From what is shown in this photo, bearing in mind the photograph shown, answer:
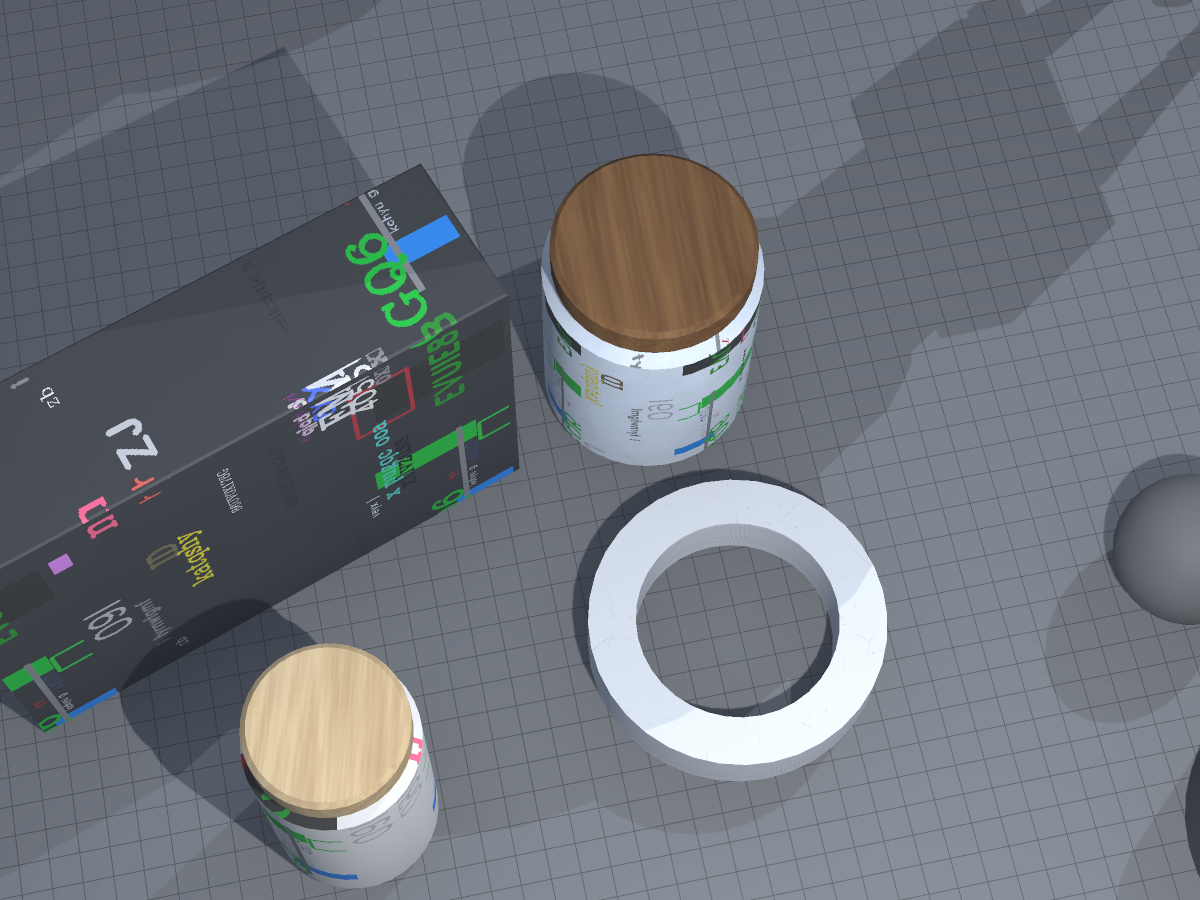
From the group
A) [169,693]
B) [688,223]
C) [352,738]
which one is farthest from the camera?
[169,693]

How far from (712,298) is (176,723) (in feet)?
0.850

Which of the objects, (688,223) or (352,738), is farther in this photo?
(688,223)

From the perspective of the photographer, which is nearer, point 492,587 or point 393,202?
point 393,202

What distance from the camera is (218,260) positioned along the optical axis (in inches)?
36.14

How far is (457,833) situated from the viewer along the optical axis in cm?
82.7

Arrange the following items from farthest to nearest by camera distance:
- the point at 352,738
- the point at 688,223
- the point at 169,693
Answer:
the point at 169,693 > the point at 688,223 > the point at 352,738

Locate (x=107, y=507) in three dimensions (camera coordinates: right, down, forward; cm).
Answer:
(-15.6, 1.8, 71.2)

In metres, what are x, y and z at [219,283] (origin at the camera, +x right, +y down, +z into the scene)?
(-0.126, -0.055, 0.742)

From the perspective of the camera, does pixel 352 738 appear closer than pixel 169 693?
Yes

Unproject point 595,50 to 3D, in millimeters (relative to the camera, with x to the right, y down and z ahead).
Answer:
(-2, -171, 959)

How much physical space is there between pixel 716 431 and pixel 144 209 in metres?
0.257

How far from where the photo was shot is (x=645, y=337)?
78.0cm

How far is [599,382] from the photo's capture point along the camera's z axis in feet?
2.680

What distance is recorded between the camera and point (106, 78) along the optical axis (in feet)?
3.120

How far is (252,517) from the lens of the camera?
2.556 feet

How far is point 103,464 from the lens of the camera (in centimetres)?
71.7

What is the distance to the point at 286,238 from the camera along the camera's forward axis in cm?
74.9

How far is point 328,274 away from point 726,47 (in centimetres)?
28.3

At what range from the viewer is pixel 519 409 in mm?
894

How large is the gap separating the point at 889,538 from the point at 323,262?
26.0cm

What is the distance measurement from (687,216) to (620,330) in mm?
51

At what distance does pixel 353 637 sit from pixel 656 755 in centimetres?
12.4
